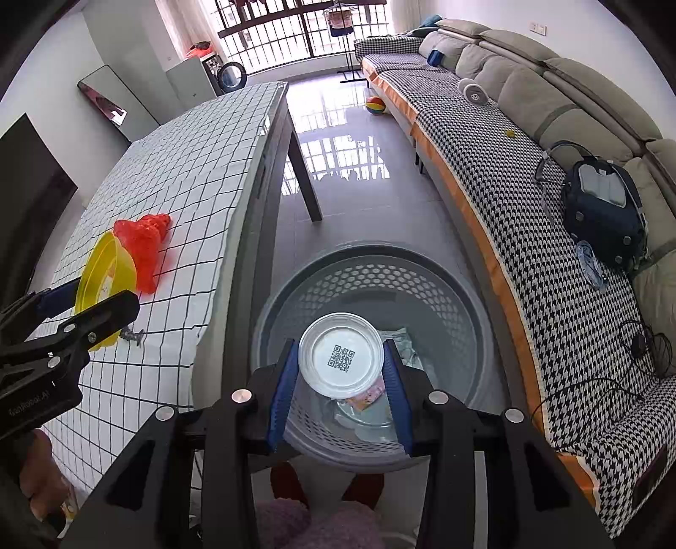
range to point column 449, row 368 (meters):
0.323
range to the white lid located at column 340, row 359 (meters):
0.123
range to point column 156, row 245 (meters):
0.294
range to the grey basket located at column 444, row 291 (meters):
0.302
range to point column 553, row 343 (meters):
0.442
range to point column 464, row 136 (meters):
0.815
